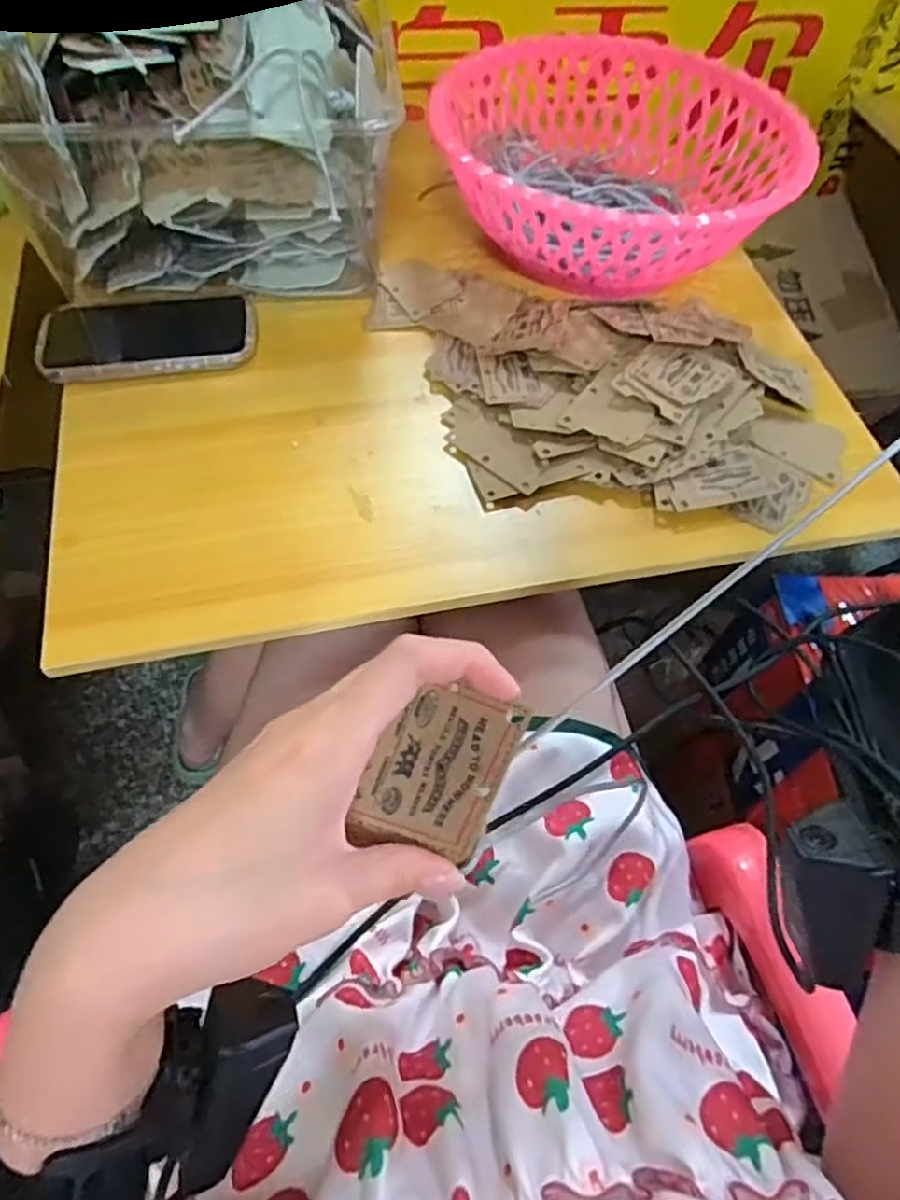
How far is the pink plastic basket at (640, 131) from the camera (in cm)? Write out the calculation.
Edge pixels: (434, 141), (819, 144)
Actual size: about 33.5 cm
Size in pixels = sqrt((819 - 434)^2 + (144 - 141)^2) = 385 px
Focal length: about 700 px
Depth = focal length * actual size / size in pixels = 700 * 33.5 / 385 = 60.9 cm
